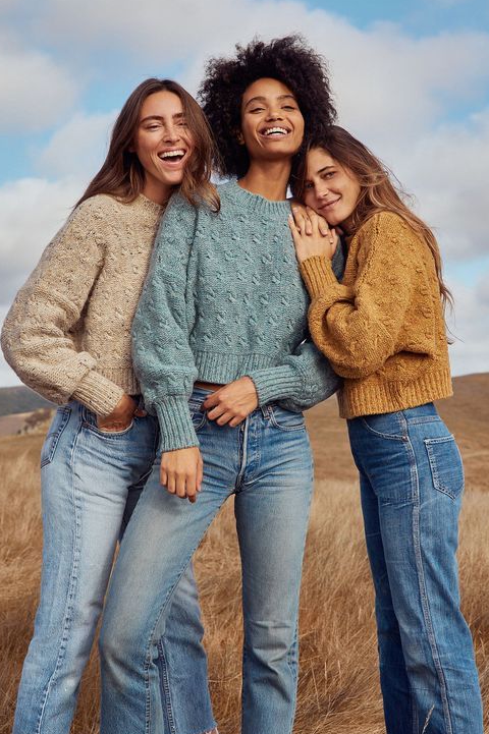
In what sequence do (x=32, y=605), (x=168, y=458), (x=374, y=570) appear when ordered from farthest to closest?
(x=32, y=605), (x=374, y=570), (x=168, y=458)

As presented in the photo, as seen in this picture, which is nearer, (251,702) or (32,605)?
(251,702)

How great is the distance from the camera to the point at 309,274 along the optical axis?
302cm

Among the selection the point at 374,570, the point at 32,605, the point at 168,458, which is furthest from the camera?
the point at 32,605

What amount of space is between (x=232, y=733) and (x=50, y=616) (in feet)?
4.96

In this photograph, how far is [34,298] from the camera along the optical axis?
297 centimetres

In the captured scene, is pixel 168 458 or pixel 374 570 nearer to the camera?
pixel 168 458

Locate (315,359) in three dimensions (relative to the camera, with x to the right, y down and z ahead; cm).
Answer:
(25, -3, 298)

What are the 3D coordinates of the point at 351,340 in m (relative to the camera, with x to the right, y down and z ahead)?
(0.37, -0.09, 2.83)

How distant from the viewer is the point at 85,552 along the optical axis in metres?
2.87

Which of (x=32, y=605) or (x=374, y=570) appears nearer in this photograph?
(x=374, y=570)

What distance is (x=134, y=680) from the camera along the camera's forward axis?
2.83m

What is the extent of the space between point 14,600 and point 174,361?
3.35m

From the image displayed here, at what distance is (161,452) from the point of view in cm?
279

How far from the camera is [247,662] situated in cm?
300

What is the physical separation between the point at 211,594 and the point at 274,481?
302 centimetres

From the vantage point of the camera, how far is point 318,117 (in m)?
3.45

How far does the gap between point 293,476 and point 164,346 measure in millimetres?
646

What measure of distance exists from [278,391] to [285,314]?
0.32m

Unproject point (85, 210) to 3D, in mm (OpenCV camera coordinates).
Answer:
(-581, -572, 3014)

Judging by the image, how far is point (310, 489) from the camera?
3.00 metres

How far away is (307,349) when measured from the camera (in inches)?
118

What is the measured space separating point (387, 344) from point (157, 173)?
1051 mm
